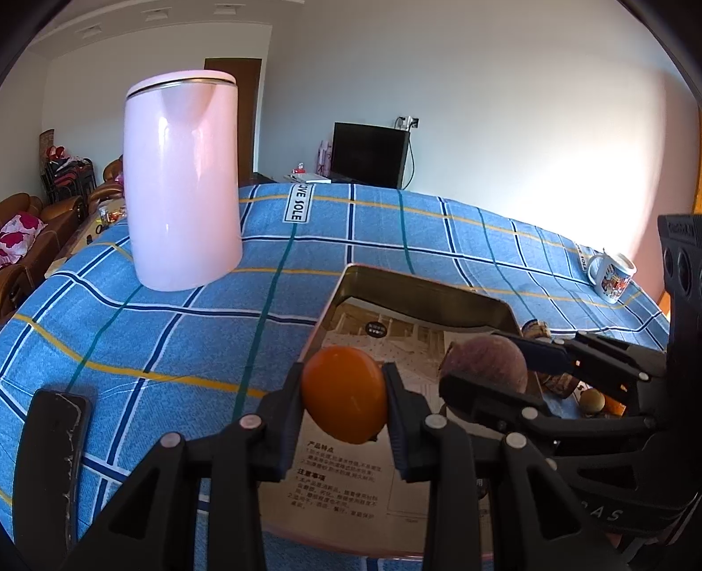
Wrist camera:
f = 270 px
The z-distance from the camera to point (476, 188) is one hundred thirty-four centimetres.
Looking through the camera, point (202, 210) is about twenty-three centimetres away.
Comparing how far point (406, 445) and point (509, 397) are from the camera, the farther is point (509, 397).
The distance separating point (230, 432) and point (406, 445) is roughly five centimetres.
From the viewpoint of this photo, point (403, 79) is one hundred forty-seven centimetres away.
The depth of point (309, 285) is twenty-seven centimetres.
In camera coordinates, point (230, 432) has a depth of seven centimetres.
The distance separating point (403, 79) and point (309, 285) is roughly one hundred ninety-one centimetres.
